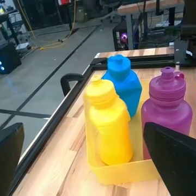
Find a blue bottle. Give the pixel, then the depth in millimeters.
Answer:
[124, 86], 398 millimeters

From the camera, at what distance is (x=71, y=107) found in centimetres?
57.1

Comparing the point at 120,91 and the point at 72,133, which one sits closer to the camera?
the point at 120,91

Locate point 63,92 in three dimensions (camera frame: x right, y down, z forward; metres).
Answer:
(-0.141, -0.023, 0.713)

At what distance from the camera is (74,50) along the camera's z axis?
3.645 metres

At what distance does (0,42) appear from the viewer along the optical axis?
3370 millimetres

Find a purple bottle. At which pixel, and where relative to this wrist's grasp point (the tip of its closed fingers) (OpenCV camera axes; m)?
[166,109], offset (0.104, -0.004, 0.164)

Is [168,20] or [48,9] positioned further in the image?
[48,9]

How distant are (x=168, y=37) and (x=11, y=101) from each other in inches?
91.89

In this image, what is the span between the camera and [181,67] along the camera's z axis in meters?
0.647

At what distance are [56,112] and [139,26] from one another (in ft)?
7.751

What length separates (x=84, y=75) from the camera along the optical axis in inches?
28.03

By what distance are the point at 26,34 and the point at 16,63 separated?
175.5cm

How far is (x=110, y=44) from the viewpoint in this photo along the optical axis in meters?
3.522

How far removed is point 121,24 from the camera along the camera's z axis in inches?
97.46

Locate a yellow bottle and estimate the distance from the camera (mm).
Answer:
(107, 128), 301 mm

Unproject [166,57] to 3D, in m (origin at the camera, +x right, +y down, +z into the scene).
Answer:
(0.252, -0.149, 0.703)

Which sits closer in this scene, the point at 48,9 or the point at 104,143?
the point at 104,143

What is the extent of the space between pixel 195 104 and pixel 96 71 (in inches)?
15.27

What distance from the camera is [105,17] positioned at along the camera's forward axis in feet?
16.231
